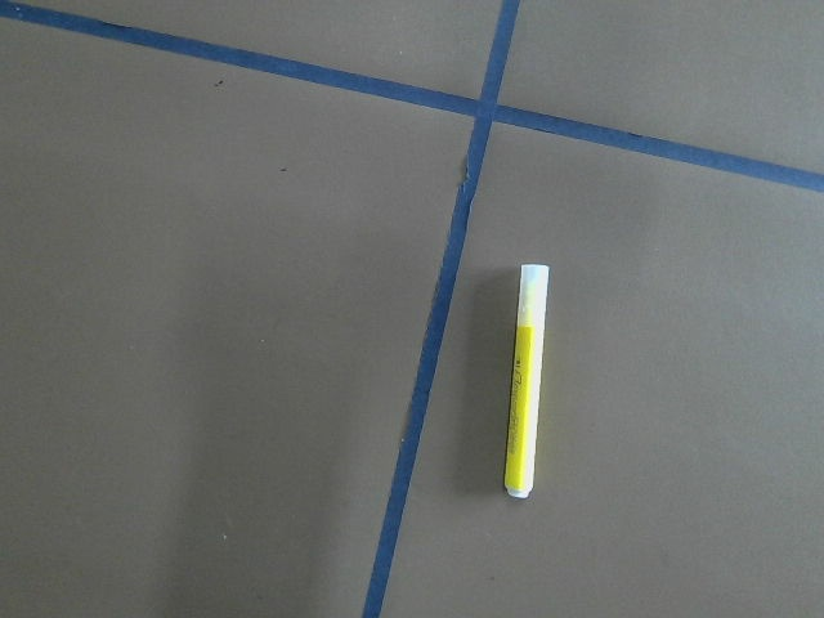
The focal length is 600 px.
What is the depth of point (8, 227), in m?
0.36
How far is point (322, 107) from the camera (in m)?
0.36
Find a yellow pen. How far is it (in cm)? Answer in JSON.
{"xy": [524, 380], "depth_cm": 34.3}
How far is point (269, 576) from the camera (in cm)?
35.3
